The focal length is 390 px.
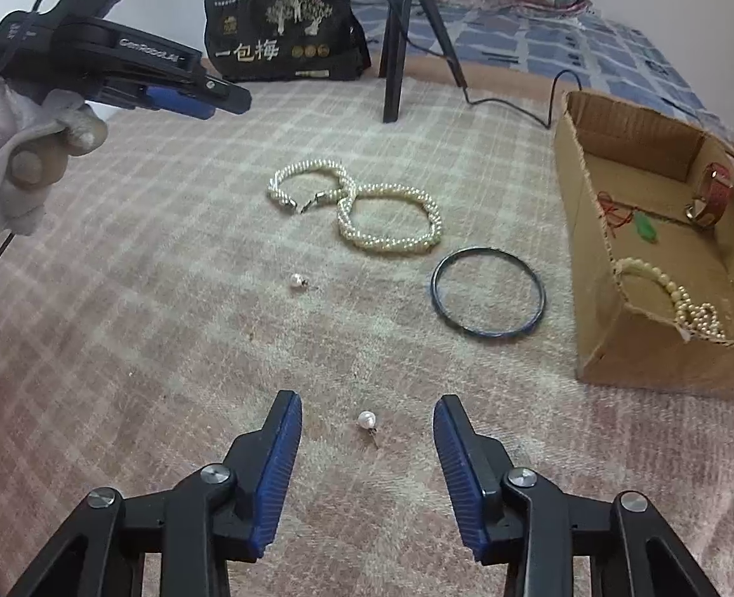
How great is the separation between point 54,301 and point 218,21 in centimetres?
44.7

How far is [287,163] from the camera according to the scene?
13.22 inches

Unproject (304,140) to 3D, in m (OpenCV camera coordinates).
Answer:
(-0.061, -0.156, 0.361)

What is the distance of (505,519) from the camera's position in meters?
0.069

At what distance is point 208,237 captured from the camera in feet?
0.923

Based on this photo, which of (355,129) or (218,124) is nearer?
(355,129)

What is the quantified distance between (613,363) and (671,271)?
0.126 metres

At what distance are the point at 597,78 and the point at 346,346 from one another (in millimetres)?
641

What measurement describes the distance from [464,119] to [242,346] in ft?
1.021

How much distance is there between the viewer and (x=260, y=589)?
0.138 m

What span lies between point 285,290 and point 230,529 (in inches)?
7.31

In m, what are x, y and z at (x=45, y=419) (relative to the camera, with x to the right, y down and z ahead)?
(-0.223, 0.084, 0.193)

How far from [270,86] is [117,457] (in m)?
0.481

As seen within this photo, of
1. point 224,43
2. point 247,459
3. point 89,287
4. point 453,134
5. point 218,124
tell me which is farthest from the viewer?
point 224,43

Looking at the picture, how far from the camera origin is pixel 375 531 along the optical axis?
0.501 feet

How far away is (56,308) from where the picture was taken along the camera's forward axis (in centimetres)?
25.3

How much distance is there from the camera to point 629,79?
0.521 metres

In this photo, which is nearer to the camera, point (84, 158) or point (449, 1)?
point (84, 158)

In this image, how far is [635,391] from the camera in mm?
179

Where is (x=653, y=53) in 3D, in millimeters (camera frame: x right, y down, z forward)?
(806, -686, 709)

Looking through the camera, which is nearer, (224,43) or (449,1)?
(224,43)

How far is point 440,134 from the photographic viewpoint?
0.349 metres

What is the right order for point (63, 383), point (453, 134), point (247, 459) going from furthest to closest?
point (453, 134), point (63, 383), point (247, 459)
